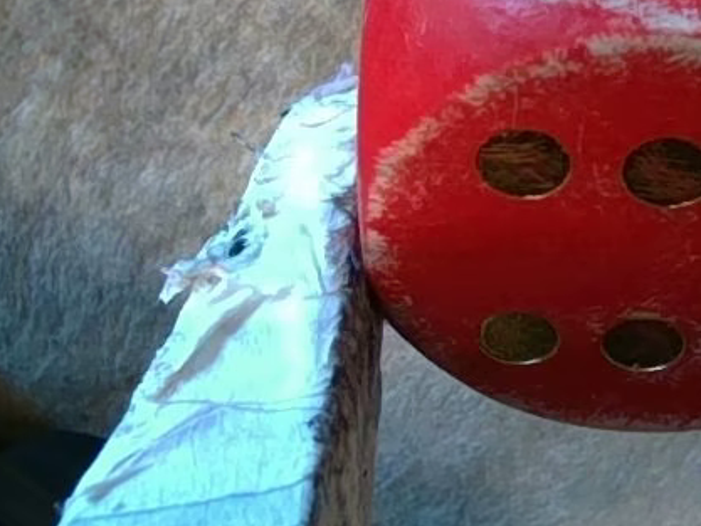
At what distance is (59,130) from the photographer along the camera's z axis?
51.7cm

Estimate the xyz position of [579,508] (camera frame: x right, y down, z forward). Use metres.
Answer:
(0.113, 0.120, 0.537)

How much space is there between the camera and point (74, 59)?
505mm

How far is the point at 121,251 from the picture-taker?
53.2 centimetres

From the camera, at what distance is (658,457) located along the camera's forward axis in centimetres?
51.9

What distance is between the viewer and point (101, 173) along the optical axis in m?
0.521

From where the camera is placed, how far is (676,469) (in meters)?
0.521

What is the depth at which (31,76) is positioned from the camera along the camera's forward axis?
51.1cm

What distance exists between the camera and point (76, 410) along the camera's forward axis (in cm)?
56.4

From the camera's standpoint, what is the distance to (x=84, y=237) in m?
0.533
